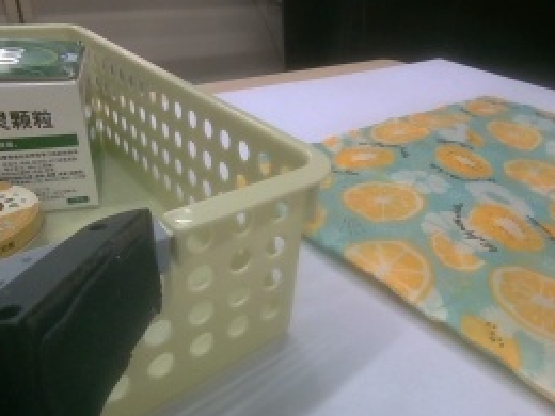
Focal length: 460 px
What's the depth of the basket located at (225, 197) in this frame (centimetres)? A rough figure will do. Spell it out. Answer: fourteen centimetres
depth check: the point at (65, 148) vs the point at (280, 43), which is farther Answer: the point at (280, 43)
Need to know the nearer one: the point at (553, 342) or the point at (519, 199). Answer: the point at (553, 342)
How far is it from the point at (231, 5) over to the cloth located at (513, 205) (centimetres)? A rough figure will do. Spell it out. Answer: one hundred sixty-two centimetres
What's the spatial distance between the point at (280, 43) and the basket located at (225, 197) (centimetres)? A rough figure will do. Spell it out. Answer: one hundred eighty-seven centimetres
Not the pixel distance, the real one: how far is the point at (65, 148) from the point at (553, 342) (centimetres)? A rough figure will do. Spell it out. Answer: twenty-six centimetres
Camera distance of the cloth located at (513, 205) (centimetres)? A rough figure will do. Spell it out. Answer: twenty-nine centimetres
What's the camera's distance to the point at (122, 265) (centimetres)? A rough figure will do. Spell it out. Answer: eight centimetres
